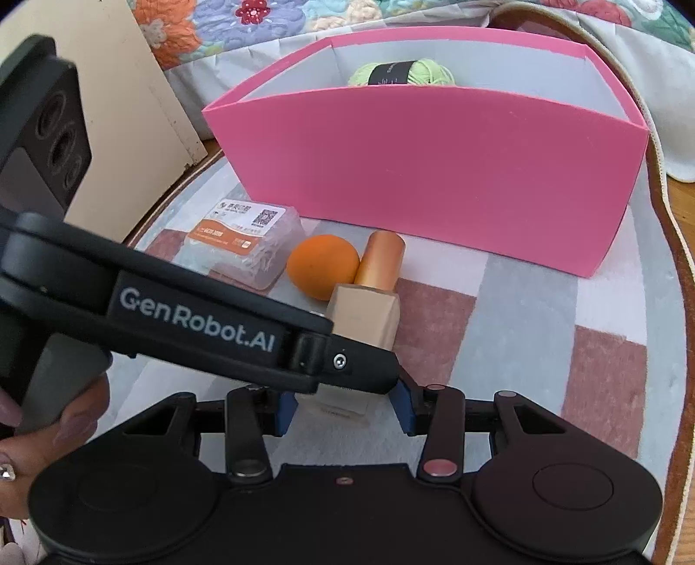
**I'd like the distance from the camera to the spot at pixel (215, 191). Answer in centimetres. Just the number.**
34.3

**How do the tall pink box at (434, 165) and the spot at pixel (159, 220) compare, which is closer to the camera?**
tall pink box at (434, 165)

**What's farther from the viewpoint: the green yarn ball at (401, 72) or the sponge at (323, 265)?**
green yarn ball

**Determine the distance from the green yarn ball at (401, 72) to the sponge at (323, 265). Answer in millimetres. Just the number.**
203

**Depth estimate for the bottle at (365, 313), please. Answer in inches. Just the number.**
5.7

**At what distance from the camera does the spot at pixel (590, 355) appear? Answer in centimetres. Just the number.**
14.2

